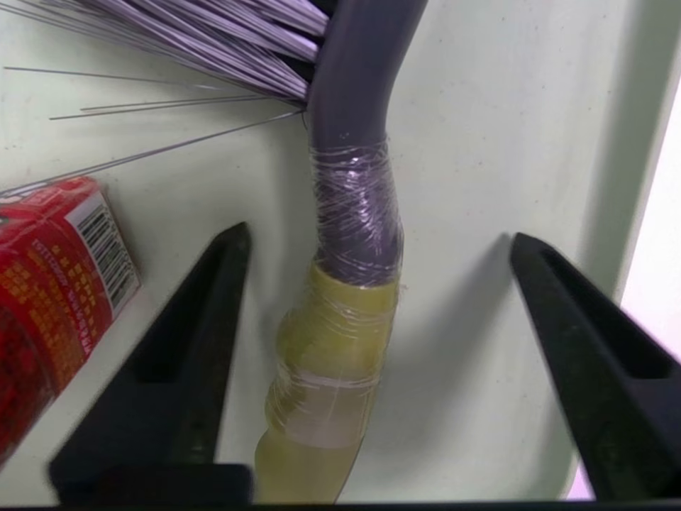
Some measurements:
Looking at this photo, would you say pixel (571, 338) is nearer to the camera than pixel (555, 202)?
Yes.
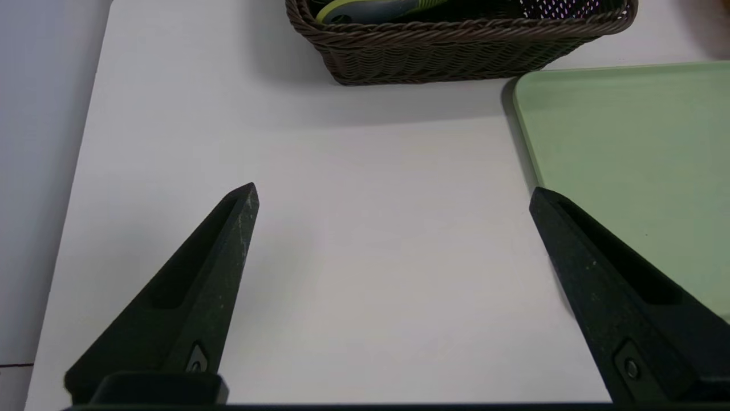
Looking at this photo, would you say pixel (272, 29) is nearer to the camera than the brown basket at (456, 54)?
No.
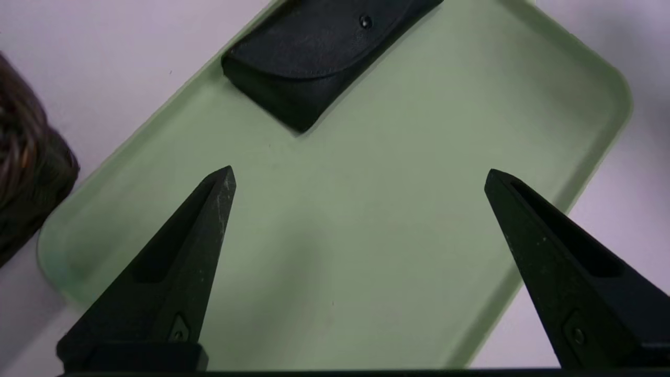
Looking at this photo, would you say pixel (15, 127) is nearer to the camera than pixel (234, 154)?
Yes.
